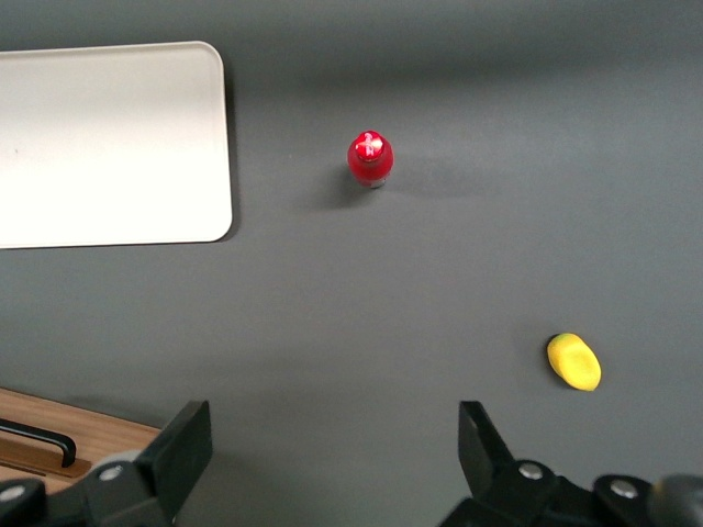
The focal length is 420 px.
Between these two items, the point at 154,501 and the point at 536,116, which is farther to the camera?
the point at 536,116

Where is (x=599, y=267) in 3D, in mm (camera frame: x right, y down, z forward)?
(338, 4, 585)

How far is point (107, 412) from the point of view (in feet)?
2.048

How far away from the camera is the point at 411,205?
0.586 meters

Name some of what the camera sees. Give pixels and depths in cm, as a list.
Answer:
- cabinet (44, 422): 56.6 cm

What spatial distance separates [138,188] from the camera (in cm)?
59.5

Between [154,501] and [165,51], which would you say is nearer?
[154,501]

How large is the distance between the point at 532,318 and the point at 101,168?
0.644 meters

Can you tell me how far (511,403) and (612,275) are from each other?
0.229 metres

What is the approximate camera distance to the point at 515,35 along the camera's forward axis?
0.564m

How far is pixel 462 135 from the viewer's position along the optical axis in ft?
1.891

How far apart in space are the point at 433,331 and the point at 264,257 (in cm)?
26.0

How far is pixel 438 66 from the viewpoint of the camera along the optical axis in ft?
1.870

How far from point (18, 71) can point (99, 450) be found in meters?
0.531

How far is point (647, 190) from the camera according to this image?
575mm

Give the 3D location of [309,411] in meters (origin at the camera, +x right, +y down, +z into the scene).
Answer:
(-0.069, 0.214, 0.613)

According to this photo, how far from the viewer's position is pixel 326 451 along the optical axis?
0.617 metres
